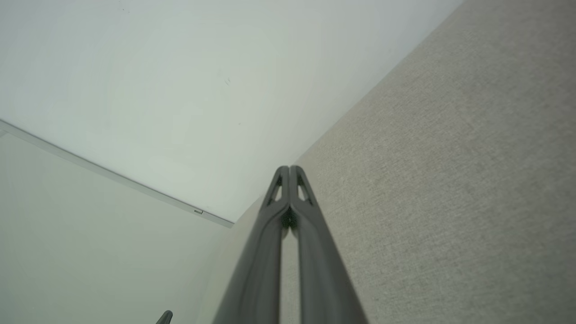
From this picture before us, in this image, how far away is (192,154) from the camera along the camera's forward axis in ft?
2.69

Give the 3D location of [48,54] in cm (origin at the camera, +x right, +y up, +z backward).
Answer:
(-74.0, 32.5, -64.1)

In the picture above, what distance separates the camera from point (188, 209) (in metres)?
1.06

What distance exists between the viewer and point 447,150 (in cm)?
20.4

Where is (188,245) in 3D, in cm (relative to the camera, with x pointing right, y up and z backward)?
(-45.4, -39.8, -100.5)

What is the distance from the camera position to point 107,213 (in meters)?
0.88

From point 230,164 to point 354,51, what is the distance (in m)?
0.55

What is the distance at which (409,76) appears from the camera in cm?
31.8

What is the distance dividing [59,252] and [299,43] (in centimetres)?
109.0

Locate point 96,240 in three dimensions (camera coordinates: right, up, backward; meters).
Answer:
(-0.741, -0.317, -0.831)

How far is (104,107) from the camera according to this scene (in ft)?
2.44

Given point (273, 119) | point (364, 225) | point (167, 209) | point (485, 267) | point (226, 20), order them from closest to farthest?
point (485, 267) → point (364, 225) → point (226, 20) → point (273, 119) → point (167, 209)

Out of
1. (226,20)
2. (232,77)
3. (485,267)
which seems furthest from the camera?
(232,77)

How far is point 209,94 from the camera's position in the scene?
65.9 centimetres

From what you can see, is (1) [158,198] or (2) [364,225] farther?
(1) [158,198]

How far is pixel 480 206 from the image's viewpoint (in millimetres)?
162

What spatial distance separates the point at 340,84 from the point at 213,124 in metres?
0.42

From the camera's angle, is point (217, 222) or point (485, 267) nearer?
point (485, 267)

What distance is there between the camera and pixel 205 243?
3.426ft

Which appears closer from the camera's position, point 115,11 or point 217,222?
point 115,11

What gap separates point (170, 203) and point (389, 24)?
1.10 metres

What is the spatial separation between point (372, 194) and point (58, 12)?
90.6 centimetres

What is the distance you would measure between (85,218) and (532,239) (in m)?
1.20
